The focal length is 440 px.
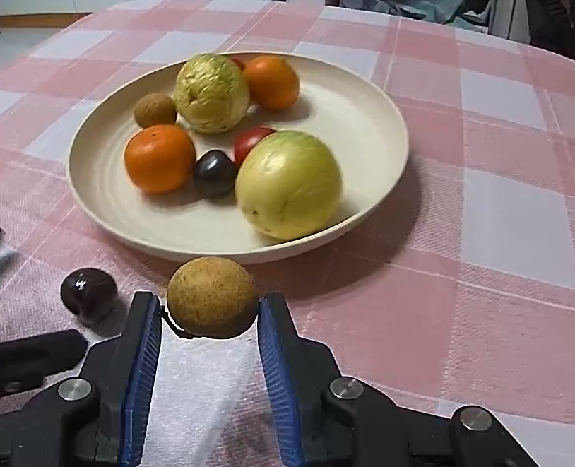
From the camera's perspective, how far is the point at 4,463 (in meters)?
0.058

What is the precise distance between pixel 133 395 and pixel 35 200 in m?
0.207

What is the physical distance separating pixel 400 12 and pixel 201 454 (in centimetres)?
140.5

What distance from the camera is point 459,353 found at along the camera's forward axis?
0.558ft

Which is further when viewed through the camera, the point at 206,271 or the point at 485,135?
the point at 485,135

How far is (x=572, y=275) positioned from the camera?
0.636ft

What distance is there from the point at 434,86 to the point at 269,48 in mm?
151

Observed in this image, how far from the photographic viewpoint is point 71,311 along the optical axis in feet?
0.559

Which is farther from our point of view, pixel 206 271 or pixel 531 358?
pixel 531 358

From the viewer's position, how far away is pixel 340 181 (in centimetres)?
19.0

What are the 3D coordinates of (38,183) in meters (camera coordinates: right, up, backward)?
(-0.159, 0.031, -0.244)

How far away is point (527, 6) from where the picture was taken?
0.693 meters

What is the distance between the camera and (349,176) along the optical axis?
0.774 ft

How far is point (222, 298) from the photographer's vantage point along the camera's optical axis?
0.372ft

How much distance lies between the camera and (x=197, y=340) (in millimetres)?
175

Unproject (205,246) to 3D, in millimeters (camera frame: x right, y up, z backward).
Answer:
(-39, -6, -206)

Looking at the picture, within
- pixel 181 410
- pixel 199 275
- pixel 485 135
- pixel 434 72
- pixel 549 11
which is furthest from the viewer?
pixel 549 11

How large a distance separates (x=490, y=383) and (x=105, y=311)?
0.553 feet

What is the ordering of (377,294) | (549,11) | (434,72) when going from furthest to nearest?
1. (549,11)
2. (434,72)
3. (377,294)

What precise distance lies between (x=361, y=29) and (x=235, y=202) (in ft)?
0.904

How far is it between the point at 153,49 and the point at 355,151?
24.7cm

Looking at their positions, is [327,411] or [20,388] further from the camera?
[20,388]

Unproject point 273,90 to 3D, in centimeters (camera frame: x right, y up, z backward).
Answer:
(-0.7, 9.0, -26.6)
